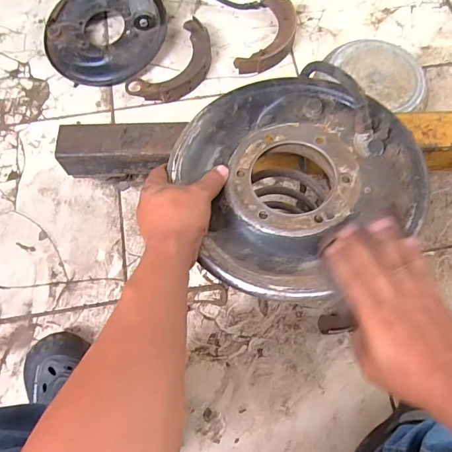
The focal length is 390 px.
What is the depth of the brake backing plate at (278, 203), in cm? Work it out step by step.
Edge pixels: (197, 262), (398, 117)
True span parallel to the image plane ≈ 26.5 cm
Apparent span = √((398 - 197)² + (262 - 117)²) = 248 px
Distance from the camera = focal length · true span / apparent span = 390 · 26.5 / 248 = 41.7 cm
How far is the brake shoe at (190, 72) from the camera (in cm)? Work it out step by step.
Edge pixels: (199, 21), (129, 94)
True span parallel to the image plane ≈ 21.8 cm
Apparent span = √((199 - 129)² + (94 - 21)²) = 101 px
Distance from the camera = focal length · true span / apparent span = 390 · 21.8 / 101 = 84.2 cm
